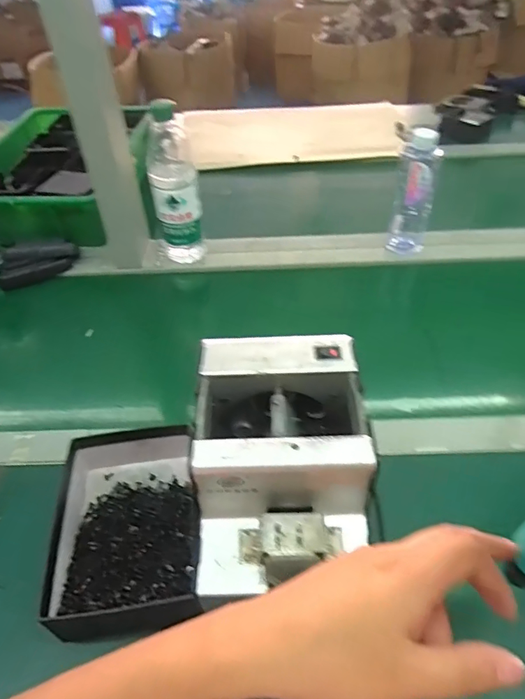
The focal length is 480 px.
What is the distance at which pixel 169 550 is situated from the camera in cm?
40.7

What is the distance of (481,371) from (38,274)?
2.547 feet

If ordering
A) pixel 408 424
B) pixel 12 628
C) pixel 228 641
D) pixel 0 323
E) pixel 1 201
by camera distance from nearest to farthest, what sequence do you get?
pixel 228 641
pixel 12 628
pixel 408 424
pixel 1 201
pixel 0 323

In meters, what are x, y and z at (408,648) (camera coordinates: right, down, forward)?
(0.064, 0.133, 0.211)

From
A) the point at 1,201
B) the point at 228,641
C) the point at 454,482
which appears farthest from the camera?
the point at 1,201

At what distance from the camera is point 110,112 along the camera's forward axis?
612mm

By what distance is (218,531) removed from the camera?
348 mm

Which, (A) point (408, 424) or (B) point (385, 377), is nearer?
(A) point (408, 424)

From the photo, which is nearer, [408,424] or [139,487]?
[139,487]

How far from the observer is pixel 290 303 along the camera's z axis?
0.852m

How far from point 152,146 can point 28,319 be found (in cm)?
37.9

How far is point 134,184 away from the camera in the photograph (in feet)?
2.290

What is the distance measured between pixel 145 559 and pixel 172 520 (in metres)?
0.041

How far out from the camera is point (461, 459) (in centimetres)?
45.9

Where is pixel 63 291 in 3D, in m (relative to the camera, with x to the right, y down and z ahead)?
(-0.326, -0.094, 0.778)

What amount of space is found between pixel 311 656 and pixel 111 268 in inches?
25.83

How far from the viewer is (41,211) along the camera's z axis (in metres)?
0.732

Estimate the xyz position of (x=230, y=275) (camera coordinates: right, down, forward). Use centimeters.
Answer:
(-5.4, -12.6, 81.4)

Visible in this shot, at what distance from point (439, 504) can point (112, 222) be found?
0.552 meters

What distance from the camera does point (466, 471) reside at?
45.5 centimetres

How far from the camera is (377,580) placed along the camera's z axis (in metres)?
0.225

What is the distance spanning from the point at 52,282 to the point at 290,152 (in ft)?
1.918

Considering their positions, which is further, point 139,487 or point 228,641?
point 139,487
